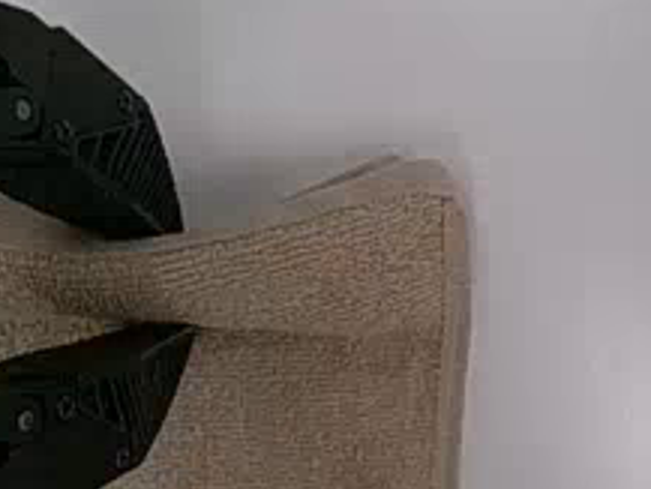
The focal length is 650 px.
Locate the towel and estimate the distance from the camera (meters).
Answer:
[310,442], 0.212 meters

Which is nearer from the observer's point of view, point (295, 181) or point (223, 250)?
point (223, 250)

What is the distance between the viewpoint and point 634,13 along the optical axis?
0.711ft

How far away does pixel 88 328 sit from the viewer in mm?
189

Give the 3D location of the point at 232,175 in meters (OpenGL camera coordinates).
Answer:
(-0.027, 0.021, -0.201)

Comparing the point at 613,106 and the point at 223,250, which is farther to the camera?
the point at 613,106

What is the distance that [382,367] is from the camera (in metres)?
0.212

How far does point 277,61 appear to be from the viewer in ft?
0.658

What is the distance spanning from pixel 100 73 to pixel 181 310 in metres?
0.065

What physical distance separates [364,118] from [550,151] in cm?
6.6

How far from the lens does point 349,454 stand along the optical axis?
0.214 meters

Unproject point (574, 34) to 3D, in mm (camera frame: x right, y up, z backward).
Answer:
(84, 71, -214)

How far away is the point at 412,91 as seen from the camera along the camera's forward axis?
20.8cm

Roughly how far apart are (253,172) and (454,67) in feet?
0.238

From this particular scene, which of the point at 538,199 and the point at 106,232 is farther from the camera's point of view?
the point at 538,199

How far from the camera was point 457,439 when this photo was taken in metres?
0.218

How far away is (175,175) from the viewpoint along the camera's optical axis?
200mm
